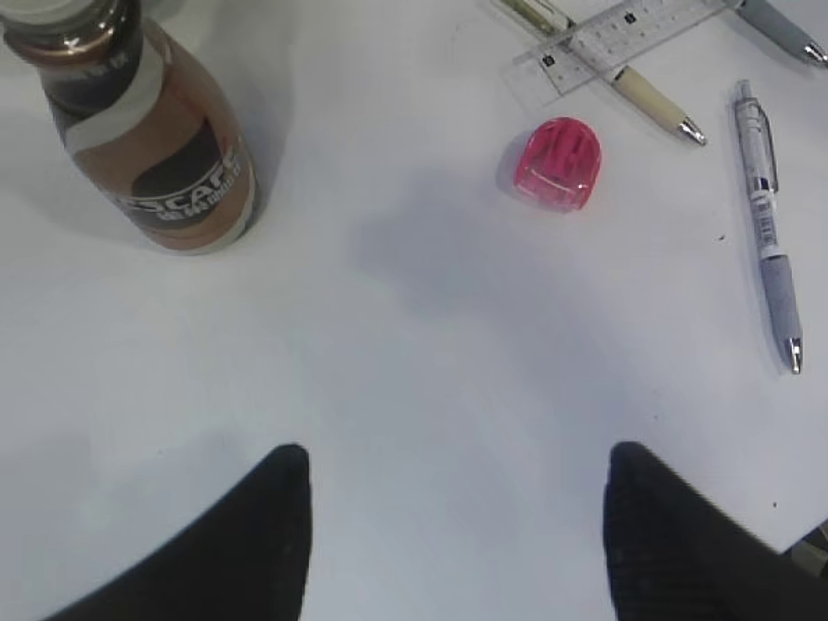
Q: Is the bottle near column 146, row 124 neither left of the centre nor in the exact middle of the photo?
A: No.
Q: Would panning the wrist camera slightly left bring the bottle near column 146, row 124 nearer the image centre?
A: Yes.
